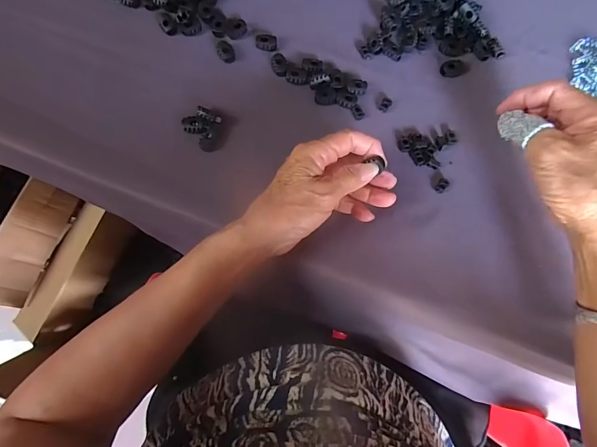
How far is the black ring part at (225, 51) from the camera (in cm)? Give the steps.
Endpoints: (225, 40), (225, 63)
True size ≈ 2.4 cm
Size in the image = 63 - 40 = 23 px
Focal length ≈ 340 px
Distance from the camera = focal length * true size / size in the image = 340 * 2.4 / 23 = 35.5 cm
